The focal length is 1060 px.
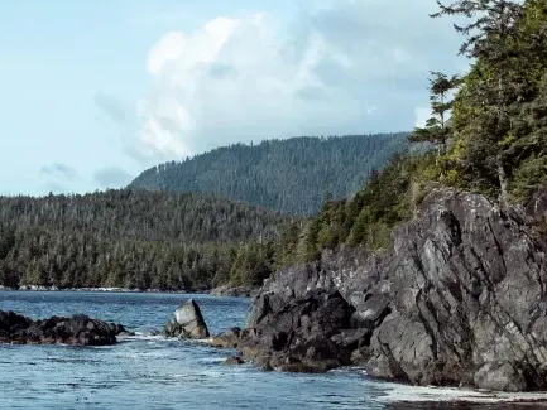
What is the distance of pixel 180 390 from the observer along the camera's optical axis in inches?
1738

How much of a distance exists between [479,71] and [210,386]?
86.0ft

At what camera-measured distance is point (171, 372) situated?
5338 centimetres

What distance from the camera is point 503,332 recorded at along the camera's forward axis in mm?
44470

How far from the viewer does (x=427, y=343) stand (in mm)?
45971

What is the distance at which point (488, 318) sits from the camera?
4537cm

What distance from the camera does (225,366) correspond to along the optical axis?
57.1 metres

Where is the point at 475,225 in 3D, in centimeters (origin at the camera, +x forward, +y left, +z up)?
(4863, -938, -94)

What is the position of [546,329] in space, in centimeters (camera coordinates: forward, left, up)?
(4334, -1137, -521)

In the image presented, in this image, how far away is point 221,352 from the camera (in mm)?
68974

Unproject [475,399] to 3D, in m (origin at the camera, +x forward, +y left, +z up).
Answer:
(37.92, -7.36, -7.08)

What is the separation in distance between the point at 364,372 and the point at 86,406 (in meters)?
17.4

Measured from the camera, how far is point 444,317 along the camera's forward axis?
46590 mm

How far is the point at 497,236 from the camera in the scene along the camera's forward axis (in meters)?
47.9
